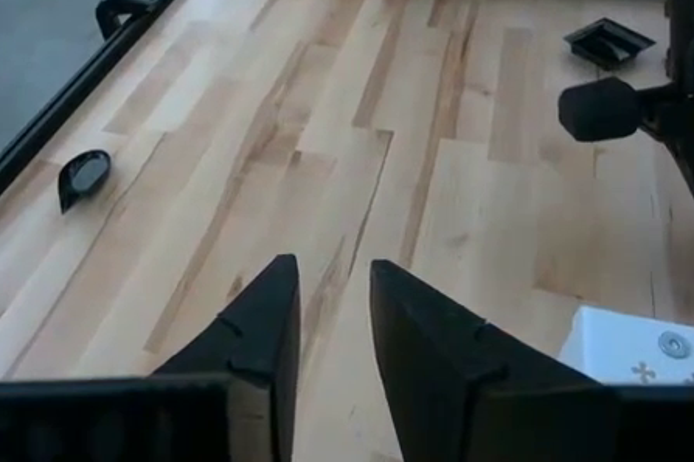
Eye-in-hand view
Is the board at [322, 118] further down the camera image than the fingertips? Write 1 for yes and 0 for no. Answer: 0.
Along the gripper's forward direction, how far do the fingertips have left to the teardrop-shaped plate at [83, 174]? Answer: Projected onto the approach axis, the distance from the fingertips to the teardrop-shaped plate at [83, 174] comes to 36.8 centimetres.
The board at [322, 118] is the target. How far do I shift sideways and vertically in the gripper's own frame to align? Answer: Aligning the claw with the board at [322, 118] in the end effector's frame takes 1.8 centimetres to the right and 4.9 centimetres down.
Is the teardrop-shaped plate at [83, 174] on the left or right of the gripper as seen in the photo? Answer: To bring the tool in line with the teardrop-shaped plate at [83, 174], nudge it left.
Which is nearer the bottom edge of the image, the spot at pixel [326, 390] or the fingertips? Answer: The spot at pixel [326, 390] is closer to the bottom edge than the fingertips.
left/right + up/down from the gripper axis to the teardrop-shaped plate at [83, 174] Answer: The alignment correction needed for the teardrop-shaped plate at [83, 174] in the end effector's frame is 21.6 centimetres to the left and 9.5 centimetres down.
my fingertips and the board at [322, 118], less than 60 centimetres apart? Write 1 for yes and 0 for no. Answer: 1
